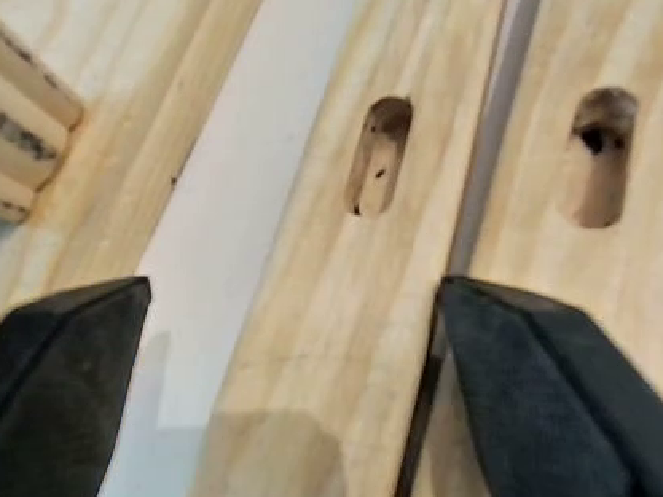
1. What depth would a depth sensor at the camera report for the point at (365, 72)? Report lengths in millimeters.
121 millimetres
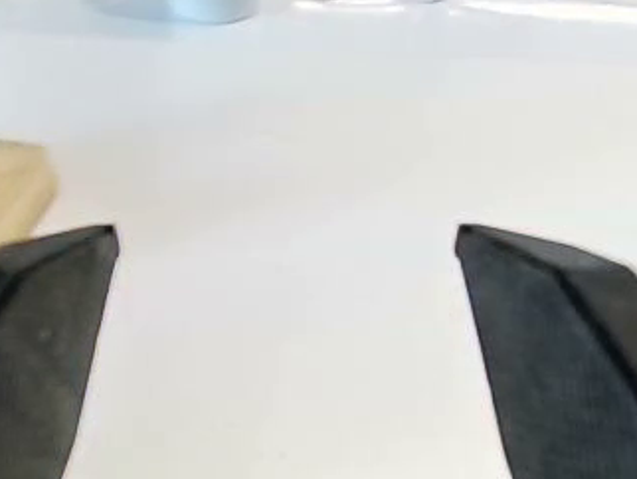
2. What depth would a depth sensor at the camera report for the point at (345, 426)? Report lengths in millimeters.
204 millimetres
